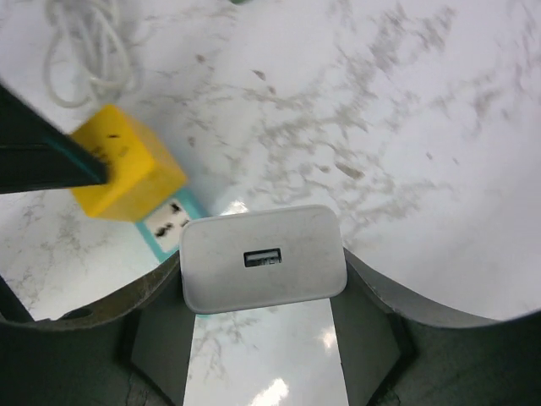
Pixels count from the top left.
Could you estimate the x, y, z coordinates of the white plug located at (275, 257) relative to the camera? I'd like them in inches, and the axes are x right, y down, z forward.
(0.1, 0.7, 4.4)

